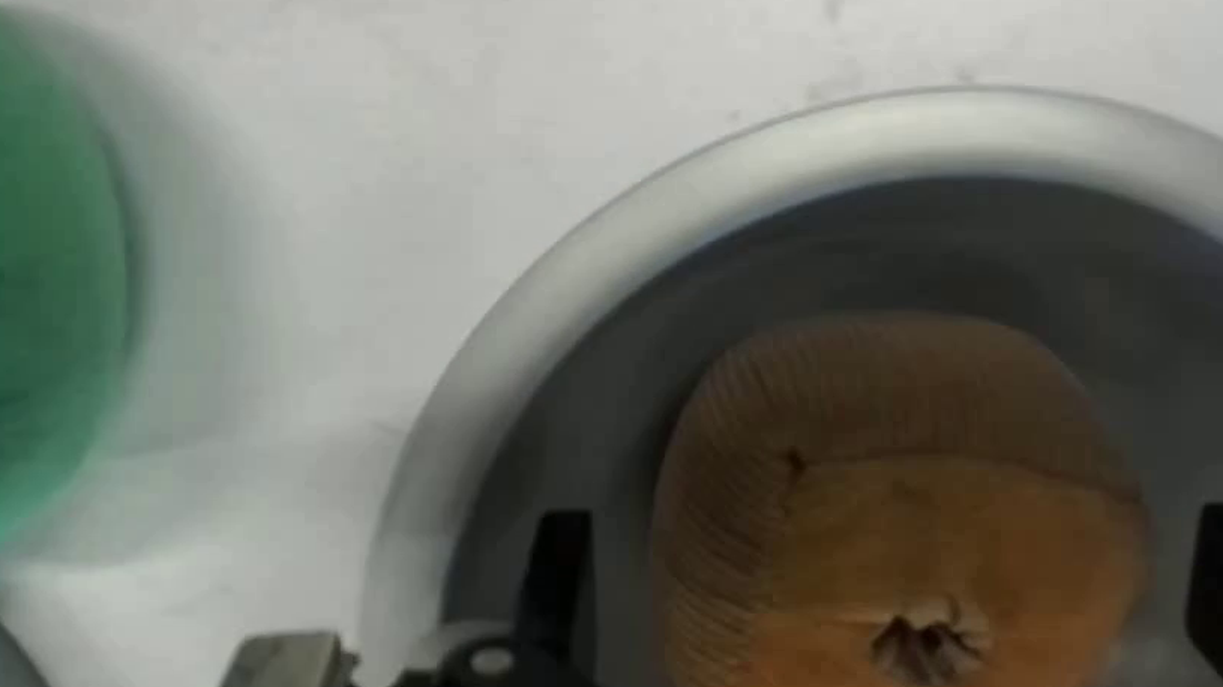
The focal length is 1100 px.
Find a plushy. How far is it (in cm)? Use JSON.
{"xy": [895, 570], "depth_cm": 13.8}
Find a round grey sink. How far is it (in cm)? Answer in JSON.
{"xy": [986, 132], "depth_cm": 13.8}
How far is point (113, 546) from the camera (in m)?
0.150
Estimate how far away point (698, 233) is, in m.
0.141
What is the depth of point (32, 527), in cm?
14.9
